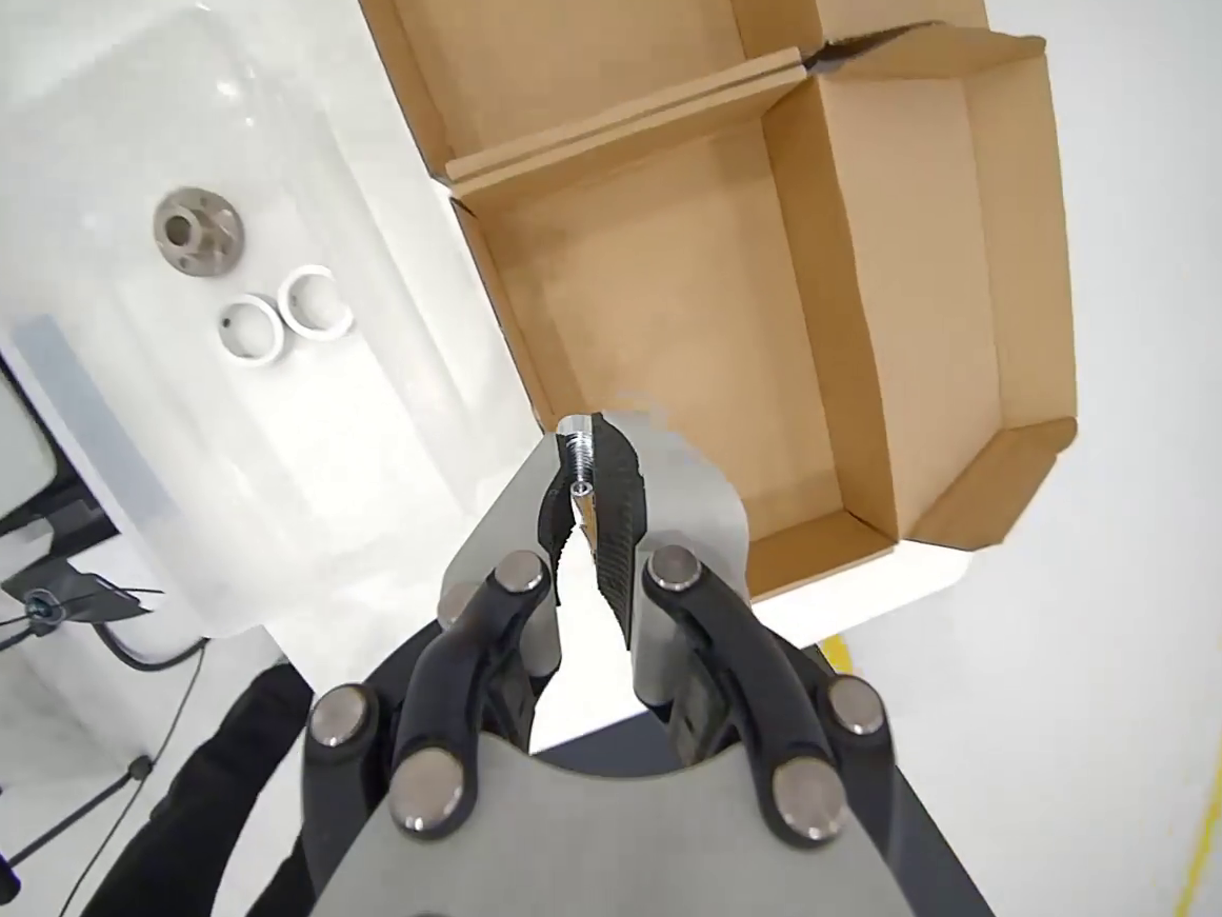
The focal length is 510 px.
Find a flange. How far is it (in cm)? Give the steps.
Location: (196, 228)
Endpoints: (198, 187), (198, 277)
Apparent span = 277 − 187 = 90 px
True span ≈ 5.6 cm
Distance = focal length × true span ÷ apparent span = 510 × 5.6 ÷ 90 = 31.7 cm
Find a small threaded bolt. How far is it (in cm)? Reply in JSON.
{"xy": [575, 434], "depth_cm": 12.9}
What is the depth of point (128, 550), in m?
0.686
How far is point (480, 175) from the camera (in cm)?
27.0
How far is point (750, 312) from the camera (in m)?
0.370
